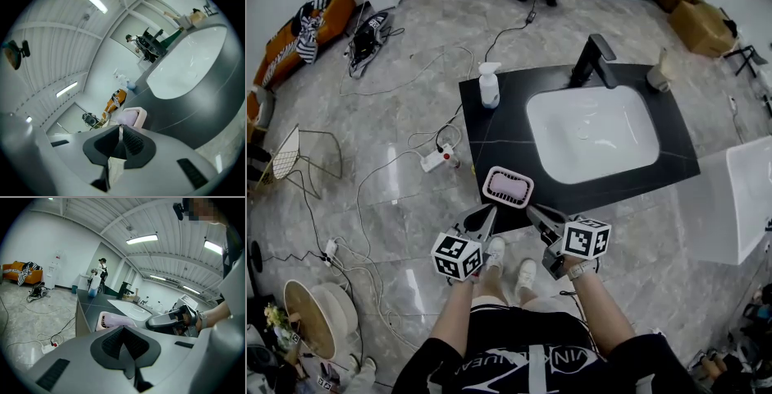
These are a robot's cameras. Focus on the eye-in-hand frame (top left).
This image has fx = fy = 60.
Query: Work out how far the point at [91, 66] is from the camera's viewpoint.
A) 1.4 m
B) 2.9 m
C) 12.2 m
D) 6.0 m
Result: B
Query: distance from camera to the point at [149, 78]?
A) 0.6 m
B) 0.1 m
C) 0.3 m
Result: C
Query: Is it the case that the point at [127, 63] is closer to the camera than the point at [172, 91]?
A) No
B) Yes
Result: A
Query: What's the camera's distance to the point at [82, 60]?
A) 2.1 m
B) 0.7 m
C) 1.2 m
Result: A
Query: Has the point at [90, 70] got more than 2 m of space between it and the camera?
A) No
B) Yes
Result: B
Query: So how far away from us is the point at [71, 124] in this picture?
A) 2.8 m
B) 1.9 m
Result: A
